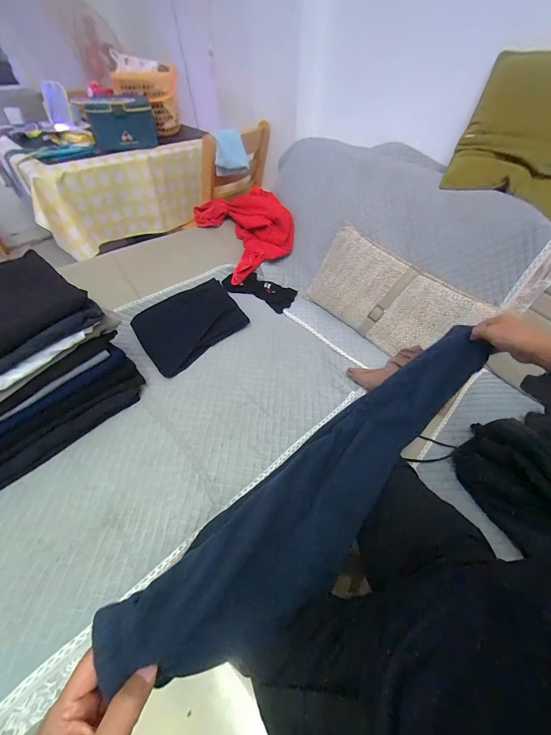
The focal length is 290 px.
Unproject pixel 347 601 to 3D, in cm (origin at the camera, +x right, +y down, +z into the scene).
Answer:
(11.4, 37.0, 45.3)

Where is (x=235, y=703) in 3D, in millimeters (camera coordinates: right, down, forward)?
(-124, 1043, 891)

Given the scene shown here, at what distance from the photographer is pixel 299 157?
4.287 feet

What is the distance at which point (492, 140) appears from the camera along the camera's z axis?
0.953 metres

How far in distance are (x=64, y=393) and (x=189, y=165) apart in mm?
1399

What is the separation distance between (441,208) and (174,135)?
148.7cm

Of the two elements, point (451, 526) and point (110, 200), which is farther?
point (110, 200)

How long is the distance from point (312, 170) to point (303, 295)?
55.9 centimetres

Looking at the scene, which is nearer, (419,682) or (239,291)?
(419,682)

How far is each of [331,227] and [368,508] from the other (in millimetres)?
1062

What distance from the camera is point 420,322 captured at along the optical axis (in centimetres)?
94.5

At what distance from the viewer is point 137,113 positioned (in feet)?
4.263

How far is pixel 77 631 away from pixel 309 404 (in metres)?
0.680

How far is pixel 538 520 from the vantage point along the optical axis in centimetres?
62.3

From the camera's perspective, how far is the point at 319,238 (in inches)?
48.90

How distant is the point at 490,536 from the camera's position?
637mm

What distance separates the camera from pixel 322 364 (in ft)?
3.219

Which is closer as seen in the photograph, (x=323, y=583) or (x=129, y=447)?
(x=323, y=583)

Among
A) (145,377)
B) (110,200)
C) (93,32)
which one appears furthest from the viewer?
(93,32)

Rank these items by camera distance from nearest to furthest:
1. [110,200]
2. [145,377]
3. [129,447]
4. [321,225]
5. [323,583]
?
[323,583] → [129,447] → [145,377] → [321,225] → [110,200]

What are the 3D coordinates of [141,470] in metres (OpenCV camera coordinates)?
(-0.338, 0.259, 0.722)

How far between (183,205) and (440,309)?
4.965ft

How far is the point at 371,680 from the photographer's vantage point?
14.76 inches
